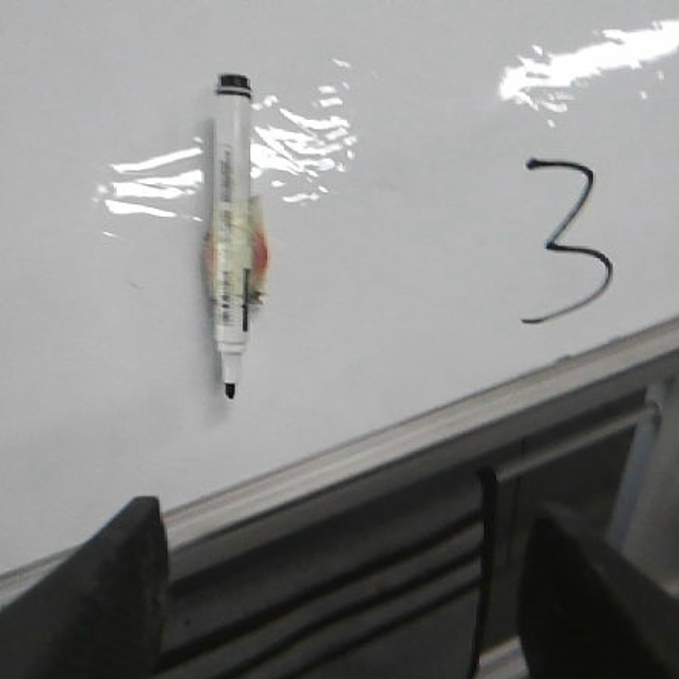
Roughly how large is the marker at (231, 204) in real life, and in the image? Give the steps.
True size ≈ 13.9 cm
Endpoints: (231, 74), (231, 397)
Size in the image = 397 - 74 = 323 px
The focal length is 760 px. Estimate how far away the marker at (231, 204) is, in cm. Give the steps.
Depth = focal length · true size / size in the image = 760 · 13.9 / 323 = 32.7 cm
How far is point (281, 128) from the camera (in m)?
0.35
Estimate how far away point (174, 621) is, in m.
0.45
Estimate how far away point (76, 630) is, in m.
0.08
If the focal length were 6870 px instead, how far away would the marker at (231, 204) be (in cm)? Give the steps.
Depth = focal length · true size / size in the image = 6870 · 13.9 / 323 = 295.6 cm
